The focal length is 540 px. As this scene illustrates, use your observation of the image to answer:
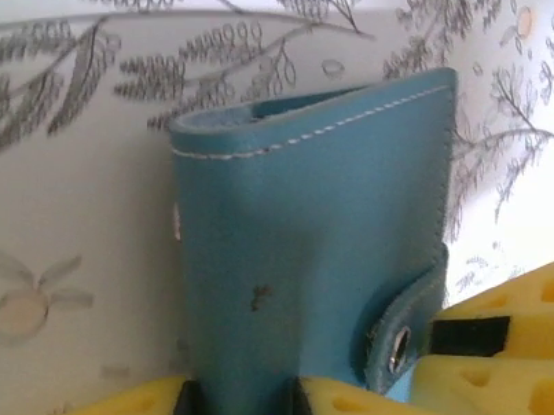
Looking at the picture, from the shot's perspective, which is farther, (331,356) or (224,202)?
(331,356)

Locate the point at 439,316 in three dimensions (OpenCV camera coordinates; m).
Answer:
(0.035, 0.024, 0.121)

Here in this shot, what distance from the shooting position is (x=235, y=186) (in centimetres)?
7.1

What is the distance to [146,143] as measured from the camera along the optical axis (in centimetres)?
8.6

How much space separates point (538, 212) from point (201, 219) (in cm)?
17.3

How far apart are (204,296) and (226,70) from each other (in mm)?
40

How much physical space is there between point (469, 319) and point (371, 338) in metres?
0.025

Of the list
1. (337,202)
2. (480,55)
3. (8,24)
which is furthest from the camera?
(480,55)

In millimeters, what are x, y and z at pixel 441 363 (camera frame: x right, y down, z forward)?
(31, 30, 104)

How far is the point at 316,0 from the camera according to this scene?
0.105 metres

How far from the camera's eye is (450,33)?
0.140 metres

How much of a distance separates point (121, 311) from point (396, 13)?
0.288ft

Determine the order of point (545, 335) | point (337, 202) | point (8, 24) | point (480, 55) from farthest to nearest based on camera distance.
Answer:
point (480, 55)
point (545, 335)
point (337, 202)
point (8, 24)

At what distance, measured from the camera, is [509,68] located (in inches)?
6.54

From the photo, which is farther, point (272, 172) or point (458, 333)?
point (458, 333)

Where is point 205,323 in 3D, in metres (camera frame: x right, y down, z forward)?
(-0.011, 0.017, 0.079)

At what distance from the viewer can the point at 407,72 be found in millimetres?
131

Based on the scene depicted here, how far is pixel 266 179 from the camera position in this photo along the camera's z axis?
73 mm

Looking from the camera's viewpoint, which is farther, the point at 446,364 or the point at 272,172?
the point at 446,364

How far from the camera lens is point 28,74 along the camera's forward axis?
70 mm

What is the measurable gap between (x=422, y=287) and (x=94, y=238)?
0.223 feet

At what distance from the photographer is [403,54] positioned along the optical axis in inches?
5.03

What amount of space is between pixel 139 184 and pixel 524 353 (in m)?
0.082
